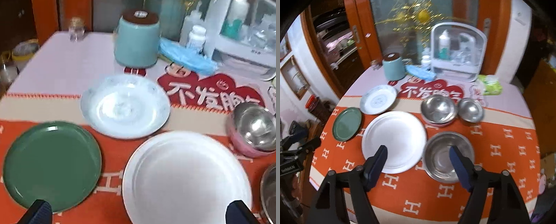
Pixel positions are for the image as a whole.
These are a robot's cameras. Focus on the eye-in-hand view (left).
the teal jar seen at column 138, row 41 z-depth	49 centimetres
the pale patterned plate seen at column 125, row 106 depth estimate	44 centimetres
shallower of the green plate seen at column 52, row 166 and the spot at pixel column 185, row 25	the green plate seen at column 52, row 166
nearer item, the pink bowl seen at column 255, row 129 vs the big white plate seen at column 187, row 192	the big white plate
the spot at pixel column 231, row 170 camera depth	35 centimetres
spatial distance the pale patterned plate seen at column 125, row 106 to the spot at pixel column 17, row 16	161 centimetres
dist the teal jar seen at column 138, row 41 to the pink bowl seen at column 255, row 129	32 centimetres
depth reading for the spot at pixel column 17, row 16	144 centimetres
